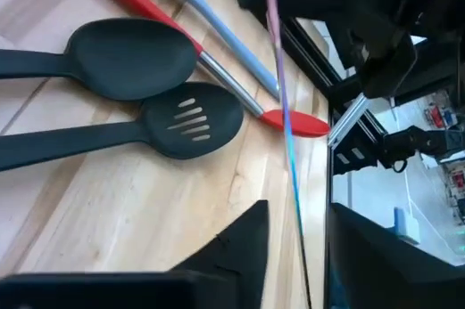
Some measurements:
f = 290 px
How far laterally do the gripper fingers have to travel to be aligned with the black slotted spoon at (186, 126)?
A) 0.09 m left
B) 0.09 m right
A
